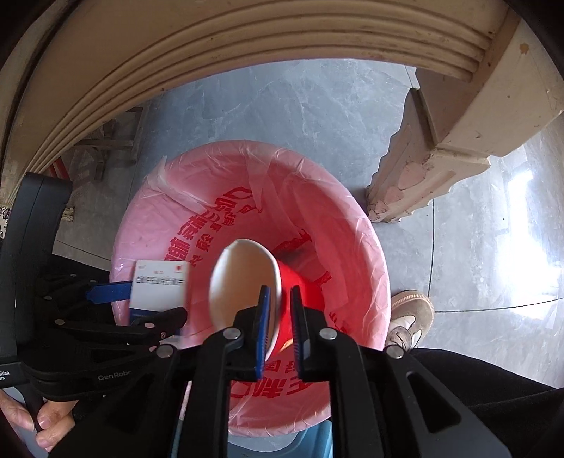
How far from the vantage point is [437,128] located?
0.331ft

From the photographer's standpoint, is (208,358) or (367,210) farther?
(367,210)

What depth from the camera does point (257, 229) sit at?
33.5 cm

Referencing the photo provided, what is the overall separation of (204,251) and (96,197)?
69.2 centimetres

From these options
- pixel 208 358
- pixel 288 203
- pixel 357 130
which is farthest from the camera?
pixel 357 130

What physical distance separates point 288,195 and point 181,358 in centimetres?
15.6

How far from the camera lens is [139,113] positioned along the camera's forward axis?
58.5 cm

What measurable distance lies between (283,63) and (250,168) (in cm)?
54.4

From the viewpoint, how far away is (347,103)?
0.425m

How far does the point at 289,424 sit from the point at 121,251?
0.226m

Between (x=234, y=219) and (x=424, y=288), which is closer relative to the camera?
(x=234, y=219)

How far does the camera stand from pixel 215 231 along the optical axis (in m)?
0.305

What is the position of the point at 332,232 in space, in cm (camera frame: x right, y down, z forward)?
(4.5, -0.4, 18.1)

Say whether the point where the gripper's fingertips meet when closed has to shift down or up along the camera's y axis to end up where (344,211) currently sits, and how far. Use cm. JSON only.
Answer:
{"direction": "up", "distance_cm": 5.4}

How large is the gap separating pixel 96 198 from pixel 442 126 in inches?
37.58

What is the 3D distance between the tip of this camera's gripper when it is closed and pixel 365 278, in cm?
5.6

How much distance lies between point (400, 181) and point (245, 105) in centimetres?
45.8

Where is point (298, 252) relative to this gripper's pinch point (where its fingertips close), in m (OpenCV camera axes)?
(0.033, -0.010, 0.270)

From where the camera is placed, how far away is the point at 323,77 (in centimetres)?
44.6

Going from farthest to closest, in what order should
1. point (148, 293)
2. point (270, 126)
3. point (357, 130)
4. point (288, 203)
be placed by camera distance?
point (270, 126) > point (357, 130) > point (288, 203) > point (148, 293)

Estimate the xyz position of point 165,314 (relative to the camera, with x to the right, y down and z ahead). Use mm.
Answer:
(-84, 57, 137)

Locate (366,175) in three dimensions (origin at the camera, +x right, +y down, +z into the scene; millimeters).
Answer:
(177, -126, 402)

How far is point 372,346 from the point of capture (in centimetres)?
12.0

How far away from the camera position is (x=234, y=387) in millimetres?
192

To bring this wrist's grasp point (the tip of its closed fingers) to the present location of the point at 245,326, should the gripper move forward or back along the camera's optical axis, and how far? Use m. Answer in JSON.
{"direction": "back", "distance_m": 0.041}

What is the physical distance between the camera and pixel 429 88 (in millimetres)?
94

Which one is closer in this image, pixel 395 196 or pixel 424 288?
pixel 395 196
